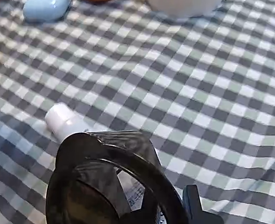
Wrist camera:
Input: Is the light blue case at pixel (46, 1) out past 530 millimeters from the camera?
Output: no
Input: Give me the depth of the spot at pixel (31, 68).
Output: about 214 millimeters
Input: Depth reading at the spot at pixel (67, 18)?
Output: about 243 millimeters
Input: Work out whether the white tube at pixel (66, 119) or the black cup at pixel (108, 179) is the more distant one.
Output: the white tube
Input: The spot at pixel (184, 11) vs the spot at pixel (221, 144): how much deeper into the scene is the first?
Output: about 59 millimeters
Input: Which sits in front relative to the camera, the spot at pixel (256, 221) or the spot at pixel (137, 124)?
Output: the spot at pixel (256, 221)
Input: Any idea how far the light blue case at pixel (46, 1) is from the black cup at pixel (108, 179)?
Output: about 206 millimeters
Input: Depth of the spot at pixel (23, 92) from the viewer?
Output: about 202 millimeters
